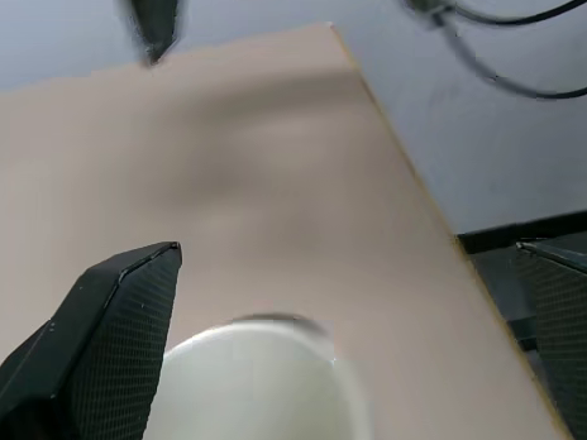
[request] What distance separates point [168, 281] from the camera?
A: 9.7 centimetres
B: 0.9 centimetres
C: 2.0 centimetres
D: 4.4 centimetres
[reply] A
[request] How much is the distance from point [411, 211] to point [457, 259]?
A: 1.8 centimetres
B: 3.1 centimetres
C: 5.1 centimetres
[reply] C
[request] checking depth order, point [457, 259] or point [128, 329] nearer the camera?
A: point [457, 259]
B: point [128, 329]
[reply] B
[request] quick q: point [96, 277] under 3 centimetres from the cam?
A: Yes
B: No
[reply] B
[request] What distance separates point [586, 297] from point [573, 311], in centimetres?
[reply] 0.5 centimetres
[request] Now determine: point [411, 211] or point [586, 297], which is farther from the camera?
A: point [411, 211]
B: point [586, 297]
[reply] A
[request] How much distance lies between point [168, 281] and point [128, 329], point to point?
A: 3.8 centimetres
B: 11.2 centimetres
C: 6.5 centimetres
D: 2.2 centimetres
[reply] D
